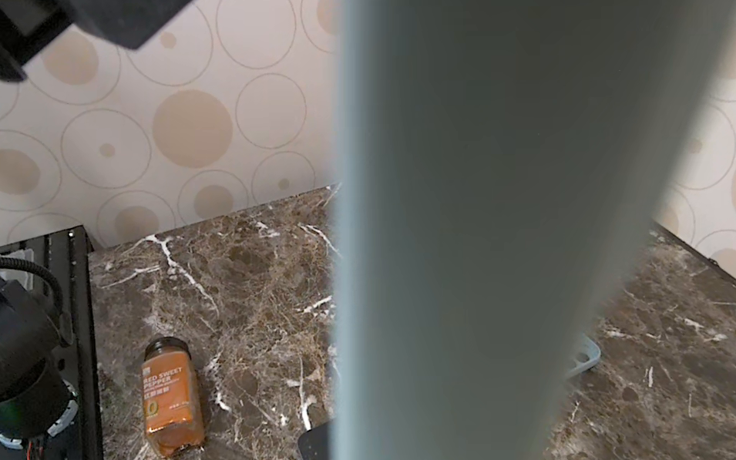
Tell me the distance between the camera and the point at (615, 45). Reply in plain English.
The depth of the point at (615, 45) is 3.4 cm.
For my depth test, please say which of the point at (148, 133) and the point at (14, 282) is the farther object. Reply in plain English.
In this photo, of the point at (148, 133) and the point at (14, 282), the more distant one is the point at (148, 133).
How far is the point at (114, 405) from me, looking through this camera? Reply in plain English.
The point at (114, 405) lies at roughly 50.9 cm from the camera.
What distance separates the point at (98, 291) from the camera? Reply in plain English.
From where the picture was taken, the point at (98, 291) is about 63.9 cm away.
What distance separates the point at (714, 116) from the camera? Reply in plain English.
The distance from the camera to the point at (714, 116) is 63.6 cm.
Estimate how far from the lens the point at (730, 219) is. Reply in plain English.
The camera sees the point at (730, 219) at a depth of 63.7 cm.
